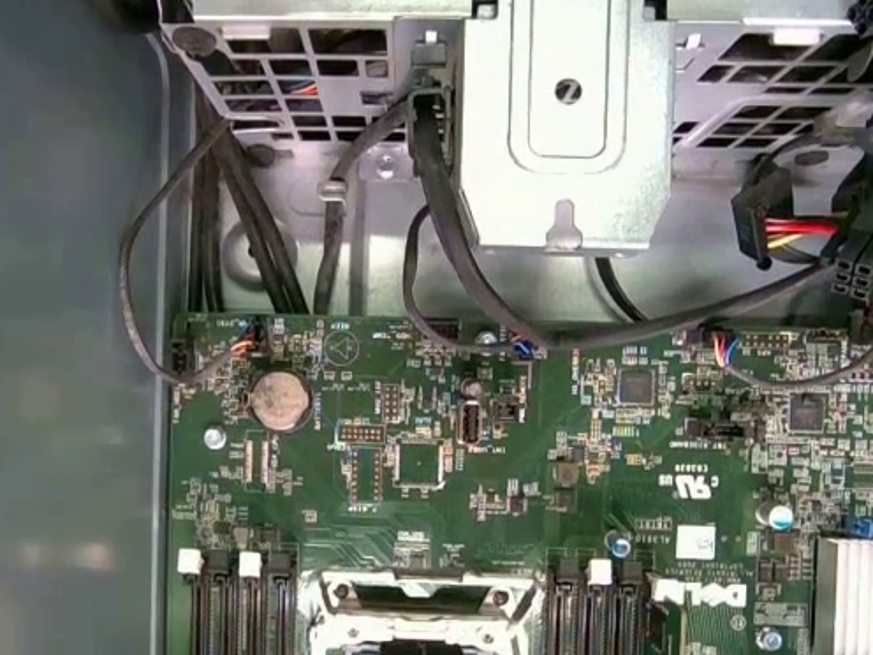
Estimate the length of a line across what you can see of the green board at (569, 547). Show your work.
Actual span ≈ 22.5 cm
Endpoints: (170, 531), (814, 557)
Span in the image = sqrt((814 - 170)^2 + (557 - 531)^2) = 645 px
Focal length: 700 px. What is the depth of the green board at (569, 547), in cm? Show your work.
Depth = focal length * actual span / span in the image = 700 * 22.5 / 645 = 24.4 cm
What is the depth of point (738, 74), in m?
0.19
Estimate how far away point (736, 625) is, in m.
0.24
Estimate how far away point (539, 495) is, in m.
0.24
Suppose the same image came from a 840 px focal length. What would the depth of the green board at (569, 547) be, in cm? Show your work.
Depth = focal length * actual span / span in the image = 840 * 22.5 / 645 = 29.3 cm
